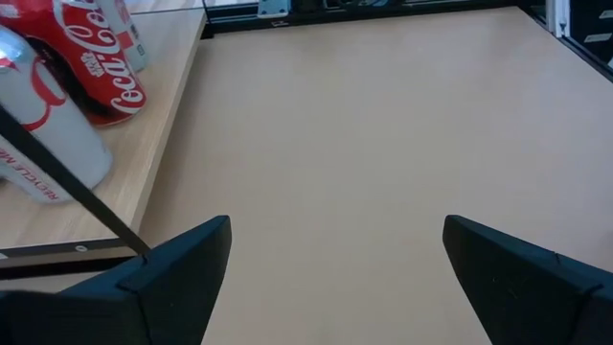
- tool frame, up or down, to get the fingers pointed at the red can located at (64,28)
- Up
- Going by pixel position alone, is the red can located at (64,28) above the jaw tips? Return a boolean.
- True
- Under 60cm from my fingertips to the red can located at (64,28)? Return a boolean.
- True
